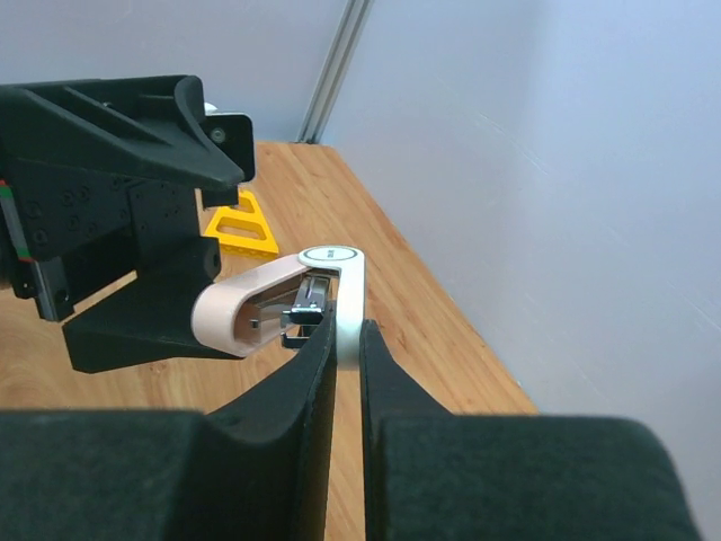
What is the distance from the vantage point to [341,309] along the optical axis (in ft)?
0.478

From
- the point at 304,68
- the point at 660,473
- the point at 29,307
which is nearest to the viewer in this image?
the point at 660,473

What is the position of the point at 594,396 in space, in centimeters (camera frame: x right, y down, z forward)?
(27.9, 15.0, 57.1)

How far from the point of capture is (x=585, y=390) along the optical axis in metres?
0.579

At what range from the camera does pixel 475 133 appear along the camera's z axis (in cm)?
67.0

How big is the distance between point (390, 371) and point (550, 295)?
21.79 inches

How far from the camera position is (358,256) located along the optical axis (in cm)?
18.4

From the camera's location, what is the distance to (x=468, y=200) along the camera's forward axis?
0.692m

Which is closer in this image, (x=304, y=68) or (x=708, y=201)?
(x=708, y=201)

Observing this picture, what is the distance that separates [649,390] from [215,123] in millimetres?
513

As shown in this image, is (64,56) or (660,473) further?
(64,56)

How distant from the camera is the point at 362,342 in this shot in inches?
4.83

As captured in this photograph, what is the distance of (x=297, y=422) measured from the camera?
2.82 inches

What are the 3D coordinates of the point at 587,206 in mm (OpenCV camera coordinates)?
(264, -74, 557)

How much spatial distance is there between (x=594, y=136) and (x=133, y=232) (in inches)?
19.98

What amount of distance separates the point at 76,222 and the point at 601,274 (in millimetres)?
532

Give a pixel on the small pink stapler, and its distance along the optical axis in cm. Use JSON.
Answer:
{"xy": [260, 302], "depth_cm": 16.4}

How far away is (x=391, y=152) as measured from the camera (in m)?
0.807
